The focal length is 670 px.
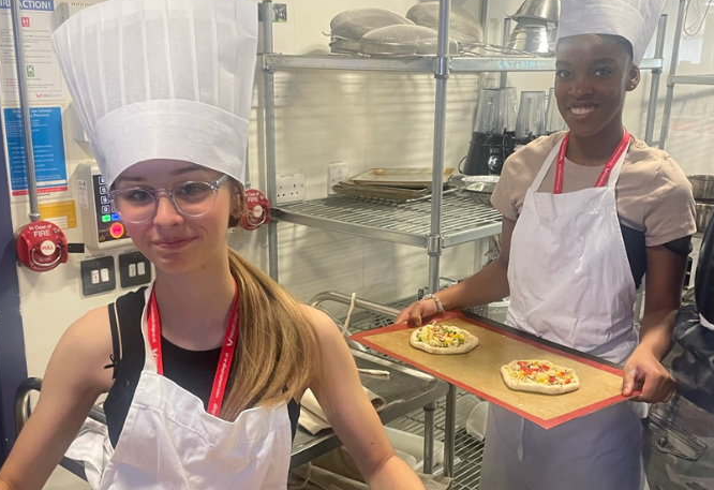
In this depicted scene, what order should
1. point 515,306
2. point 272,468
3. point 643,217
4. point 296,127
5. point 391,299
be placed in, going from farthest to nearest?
point 391,299 → point 296,127 → point 515,306 → point 643,217 → point 272,468

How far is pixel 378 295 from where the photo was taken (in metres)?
2.58

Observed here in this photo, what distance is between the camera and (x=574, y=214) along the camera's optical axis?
1.36 m

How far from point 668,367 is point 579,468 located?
0.87ft

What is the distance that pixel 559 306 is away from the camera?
4.59 feet

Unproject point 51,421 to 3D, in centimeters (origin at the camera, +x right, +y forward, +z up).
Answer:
(-45, 99, -26)

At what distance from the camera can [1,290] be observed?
5.21ft

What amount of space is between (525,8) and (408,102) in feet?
1.68

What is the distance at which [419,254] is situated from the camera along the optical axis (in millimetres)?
2680

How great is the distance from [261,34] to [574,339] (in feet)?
4.15

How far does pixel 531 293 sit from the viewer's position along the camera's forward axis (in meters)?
1.45

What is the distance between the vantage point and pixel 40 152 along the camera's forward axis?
161cm

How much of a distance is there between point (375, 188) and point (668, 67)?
2.48 meters

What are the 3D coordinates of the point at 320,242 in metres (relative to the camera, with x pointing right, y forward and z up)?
(-0.13, 2.34, 0.01)

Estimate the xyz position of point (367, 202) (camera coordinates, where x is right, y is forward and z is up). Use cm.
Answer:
(3, 230, 15)

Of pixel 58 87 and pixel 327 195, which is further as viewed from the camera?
pixel 327 195

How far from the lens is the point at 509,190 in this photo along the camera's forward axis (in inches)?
59.6

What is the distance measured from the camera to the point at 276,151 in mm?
2136

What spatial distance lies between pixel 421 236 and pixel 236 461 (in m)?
0.98

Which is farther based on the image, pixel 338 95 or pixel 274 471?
pixel 338 95

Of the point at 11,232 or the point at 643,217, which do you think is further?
the point at 11,232

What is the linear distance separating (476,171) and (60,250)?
154 centimetres

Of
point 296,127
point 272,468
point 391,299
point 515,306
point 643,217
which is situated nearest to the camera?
point 272,468
